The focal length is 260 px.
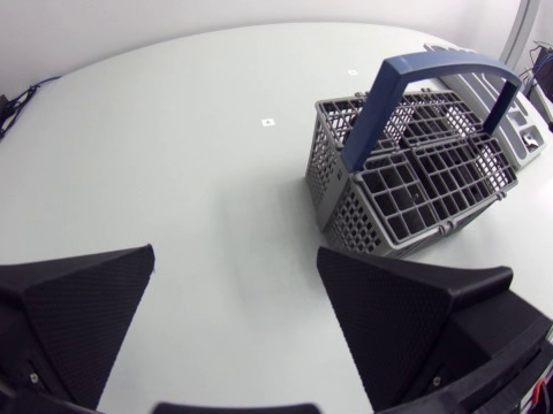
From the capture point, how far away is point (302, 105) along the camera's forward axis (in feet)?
1.304

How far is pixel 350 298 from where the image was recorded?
0.086 m

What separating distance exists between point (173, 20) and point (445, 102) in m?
0.601

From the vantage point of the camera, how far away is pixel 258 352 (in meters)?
0.232

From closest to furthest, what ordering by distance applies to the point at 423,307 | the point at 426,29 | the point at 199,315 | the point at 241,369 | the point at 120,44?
the point at 423,307, the point at 241,369, the point at 199,315, the point at 120,44, the point at 426,29

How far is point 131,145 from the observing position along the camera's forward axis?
34.5cm

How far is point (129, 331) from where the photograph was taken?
0.740ft

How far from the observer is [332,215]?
248 millimetres

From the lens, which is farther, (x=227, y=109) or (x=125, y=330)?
(x=227, y=109)

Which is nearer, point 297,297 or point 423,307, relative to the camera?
point 423,307

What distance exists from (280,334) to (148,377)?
0.147 metres

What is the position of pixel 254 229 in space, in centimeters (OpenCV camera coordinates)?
(-2.5, 2.5, 29.4)

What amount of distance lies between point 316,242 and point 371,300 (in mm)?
218

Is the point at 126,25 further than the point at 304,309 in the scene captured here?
Yes

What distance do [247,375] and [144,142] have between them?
34.3cm

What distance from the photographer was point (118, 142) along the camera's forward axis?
34.7 centimetres

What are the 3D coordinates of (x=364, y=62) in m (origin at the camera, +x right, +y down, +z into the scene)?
(0.202, -0.304, 0.481)

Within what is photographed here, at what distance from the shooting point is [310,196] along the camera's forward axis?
1.046 feet

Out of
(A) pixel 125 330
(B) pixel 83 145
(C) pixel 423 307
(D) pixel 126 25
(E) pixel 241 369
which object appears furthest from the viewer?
(D) pixel 126 25

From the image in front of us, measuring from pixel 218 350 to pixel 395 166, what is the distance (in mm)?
234

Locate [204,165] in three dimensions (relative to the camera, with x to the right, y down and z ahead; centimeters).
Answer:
(-9.5, -5.6, 33.3)

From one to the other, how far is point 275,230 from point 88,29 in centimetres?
64.0

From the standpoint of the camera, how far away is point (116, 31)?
1.443 ft
